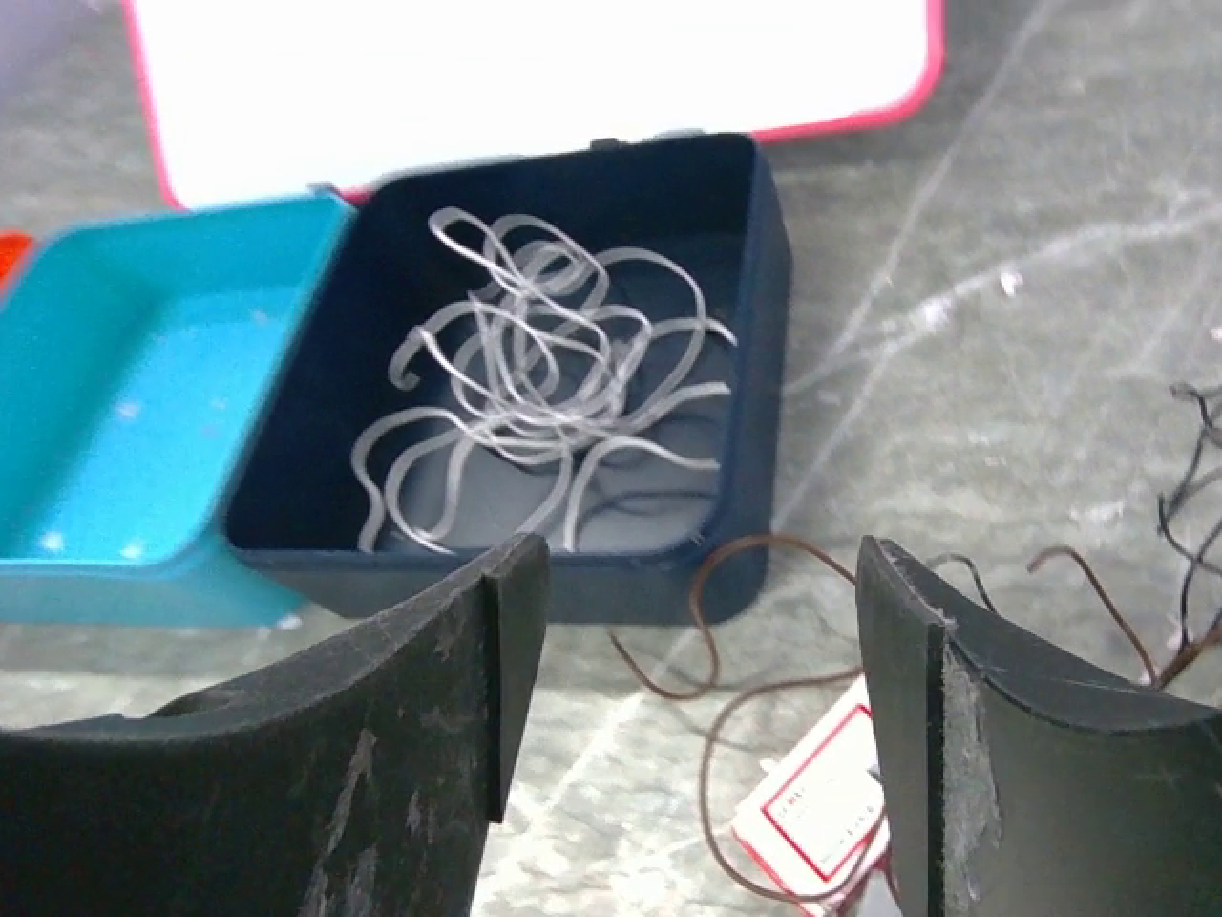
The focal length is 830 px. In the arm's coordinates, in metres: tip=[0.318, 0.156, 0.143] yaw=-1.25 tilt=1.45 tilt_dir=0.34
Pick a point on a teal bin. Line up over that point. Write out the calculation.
Teal bin: pixel (84, 421)
Spot straight below the gripper: (805, 728)
Error right in the picture ~ -0.361 m
Error up in the picture ~ 0.176 m
Picture right, in the arm's axes = (cos(yaw), sin(yaw)) = (cos(-1.25), sin(-1.25)) = (0.315, -0.949)
Picture up, in the arm's axes = (-sin(yaw), cos(yaw)) = (0.949, 0.315)
Move = error right * picture right + error up * picture up = -0.361 * (0.315, -0.949) + 0.176 * (0.949, 0.315) = (0.053, 0.398) m
Target = tip + move = (0.318, 0.156) + (0.053, 0.398) = (0.371, 0.554) m
Length of the move = sqrt(0.053**2 + 0.398**2) = 0.402 m
Lined up before moving (within 0.02 m)? 0.402 >= 0.02, so no
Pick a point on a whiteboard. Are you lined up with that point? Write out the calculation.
Whiteboard: pixel (304, 94)
Spot straight below the gripper: (805, 728)
Error right in the picture ~ -0.232 m
Error up in the picture ~ 0.314 m
Picture right, in the arm's axes = (cos(yaw), sin(yaw)) = (cos(-1.25), sin(-1.25)) = (0.315, -0.949)
Picture up, in the arm's axes = (-sin(yaw), cos(yaw)) = (0.949, 0.315)
Move = error right * picture right + error up * picture up = -0.232 * (0.315, -0.949) + 0.314 * (0.949, 0.315) = (0.225, 0.319) m
Target = tip + move = (0.318, 0.156) + (0.225, 0.319) = (0.543, 0.475) m
Length of the move = sqrt(0.225**2 + 0.319**2) = 0.390 m
Lined up (within 0.02 m)? 0.390 >= 0.02, so no
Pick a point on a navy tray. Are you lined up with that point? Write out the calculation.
Navy tray: pixel (674, 195)
Spot straight below the gripper: (805, 728)
Error right in the picture ~ -0.042 m
Error up in the picture ~ 0.223 m
Picture right, in the arm's axes = (cos(yaw), sin(yaw)) = (cos(-1.25), sin(-1.25)) = (0.315, -0.949)
Picture up, in the arm's axes = (-sin(yaw), cos(yaw)) = (0.949, 0.315)
Move = error right * picture right + error up * picture up = -0.042 * (0.315, -0.949) + 0.223 * (0.949, 0.315) = (0.198, 0.110) m
Target = tip + move = (0.318, 0.156) + (0.198, 0.110) = (0.516, 0.266) m
Length of the move = sqrt(0.198**2 + 0.110**2) = 0.227 m
Lined up (within 0.02 m)? 0.227 >= 0.02, so no
